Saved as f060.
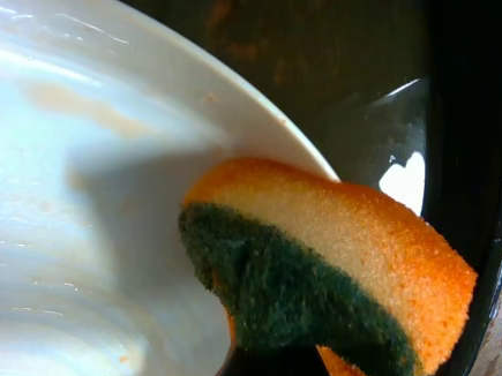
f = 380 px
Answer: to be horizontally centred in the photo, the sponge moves left.
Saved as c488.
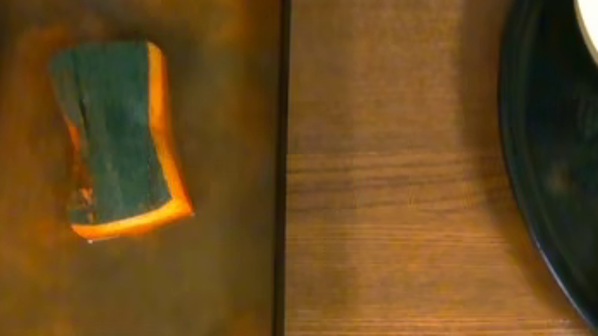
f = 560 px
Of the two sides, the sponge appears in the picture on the left.
